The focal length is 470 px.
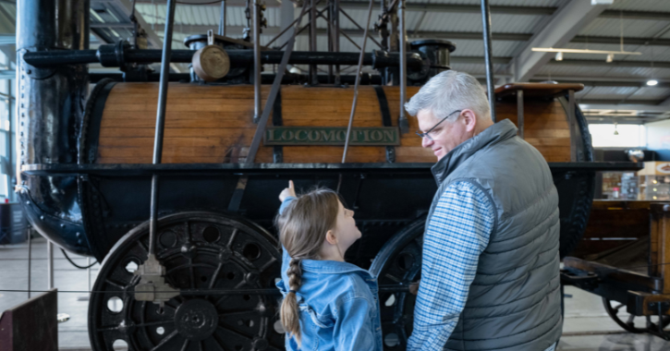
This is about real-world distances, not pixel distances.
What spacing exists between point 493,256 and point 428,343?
0.33 metres

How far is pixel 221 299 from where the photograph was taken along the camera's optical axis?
302 centimetres

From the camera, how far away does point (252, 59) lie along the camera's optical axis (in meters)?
3.45

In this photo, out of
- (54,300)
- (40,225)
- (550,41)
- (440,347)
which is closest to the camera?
(440,347)

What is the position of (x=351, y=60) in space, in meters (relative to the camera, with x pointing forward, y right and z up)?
(3.62, 0.13, 0.89)

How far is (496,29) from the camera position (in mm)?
14930

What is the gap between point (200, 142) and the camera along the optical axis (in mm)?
3242

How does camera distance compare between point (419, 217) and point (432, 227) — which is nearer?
point (432, 227)

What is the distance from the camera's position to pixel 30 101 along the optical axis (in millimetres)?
3436

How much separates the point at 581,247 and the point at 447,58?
2.25m

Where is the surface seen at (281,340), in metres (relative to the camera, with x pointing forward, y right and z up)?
(3.10, -0.35, -1.09)

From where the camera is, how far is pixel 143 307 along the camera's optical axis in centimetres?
297

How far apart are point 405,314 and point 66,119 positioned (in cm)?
283

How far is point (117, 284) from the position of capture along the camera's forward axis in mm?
2971

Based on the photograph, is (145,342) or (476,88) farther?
(145,342)

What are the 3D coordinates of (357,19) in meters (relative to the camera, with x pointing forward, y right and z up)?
(13.80, 0.65, 4.59)

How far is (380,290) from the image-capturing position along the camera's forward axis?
299 cm

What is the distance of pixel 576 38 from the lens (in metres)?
15.7

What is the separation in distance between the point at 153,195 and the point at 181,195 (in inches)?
14.2

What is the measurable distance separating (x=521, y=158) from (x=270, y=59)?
2505 millimetres

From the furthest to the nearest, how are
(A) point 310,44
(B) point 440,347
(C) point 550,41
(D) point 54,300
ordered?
(C) point 550,41
(A) point 310,44
(D) point 54,300
(B) point 440,347

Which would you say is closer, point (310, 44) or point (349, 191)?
point (349, 191)

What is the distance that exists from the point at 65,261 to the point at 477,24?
13.0m
